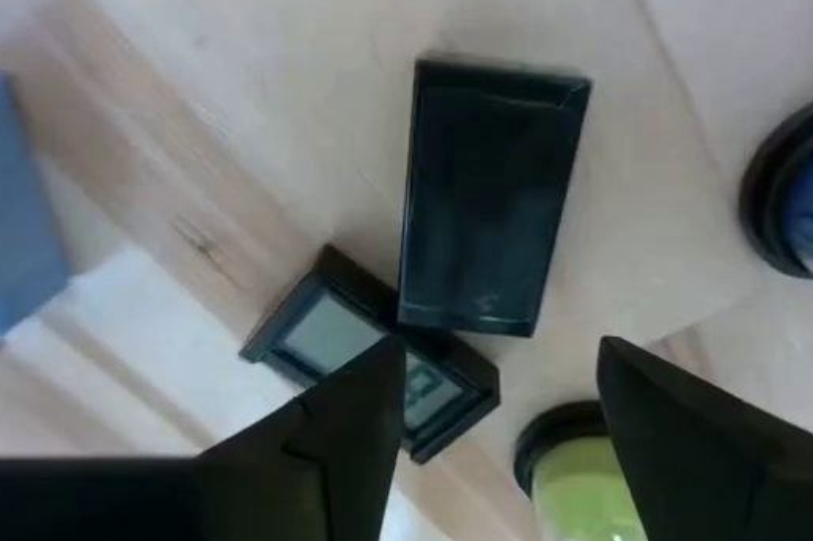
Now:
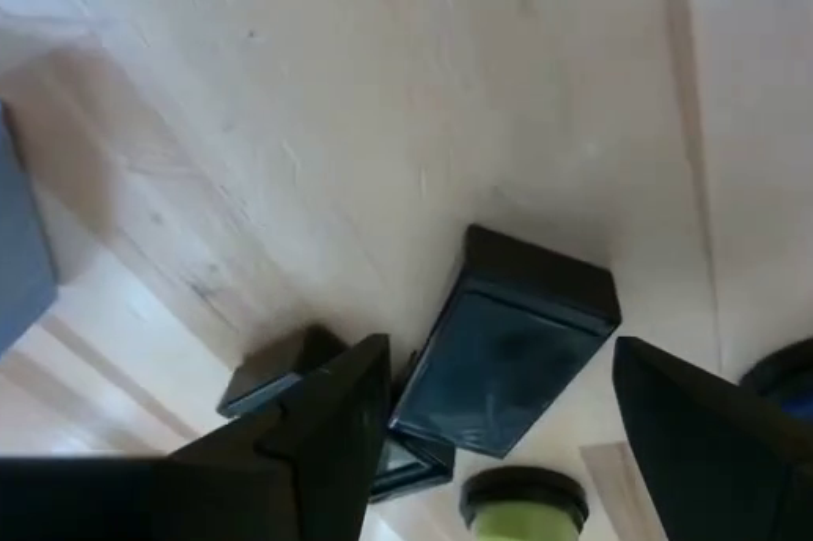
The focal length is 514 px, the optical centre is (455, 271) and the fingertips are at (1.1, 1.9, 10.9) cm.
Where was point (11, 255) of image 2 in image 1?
[20, 230]
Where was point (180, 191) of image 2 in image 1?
[167, 130]
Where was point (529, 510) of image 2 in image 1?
[595, 448]
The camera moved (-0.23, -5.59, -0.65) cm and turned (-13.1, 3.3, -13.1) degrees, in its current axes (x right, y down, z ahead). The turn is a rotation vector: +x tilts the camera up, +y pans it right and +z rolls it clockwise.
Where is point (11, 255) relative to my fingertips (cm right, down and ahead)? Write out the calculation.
Match in image 1: (20, 230)
Lens distortion: small
Corrected for the turn = (20, 230) rotated by (13.1, -3.3, 13.1) degrees = (-30, -14)
Parallax in y = -14 - 255 = -269 px
Pixels from centre = -14 - 271 = -285 px
Depth = (focal length * move down - pixels from centre * move ahead) / parallax = (514 * (-5.59) - (-285) * (-0.65)) / (-269) = (-2873.26 - 185.25) / (-269) = -3058.51 / (-269) = 11.4 cm
Right of the camera: about -10.0 cm
Down from the camera: about -0.4 cm
From the fingertips = (right, down, depth) - fingertips = (-10.0, -0.4, 11.4) - (1.1, 1.9, 10.9) = (-11.1, -2.3, 0.5) cm
Would closing now pinch that exact spot? no
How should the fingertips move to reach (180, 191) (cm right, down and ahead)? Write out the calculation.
Match in image 1: (167, 130)
Lens distortion: small
Corrected for the turn = (167, 130) rotated by (13.1, -3.3, 13.1) degrees = (151, -93)
Parallax in y = -93 - 191 = -284 px
Pixels from centre = -93 - 271 = -364 px
Depth = (focal length * move down - pixels from centre * move ahead) / parallax = (514 * (-5.59) - (-364) * (-0.65)) / (-284) = (-2873.26 - 236.6) / (-284) = -3109.86 / (-284) = 11.0 cm
Right of the camera = (x - centre x) * depth / focal length = (180 - 455) * 11.0 / 514 = -5.9 cm
Down from the camera = (y - centre y) * depth / focal length = (191 - 271) * 11.0 / 514 = -1.7 cm
From the fingertips = (right, down, depth) - fingertips = (-5.9, -1.7, 11.0) - (1.1, 1.9, 10.9) = (-7.0, -3.6, 0.1) cm
Would closing now pinch that exact spot? no
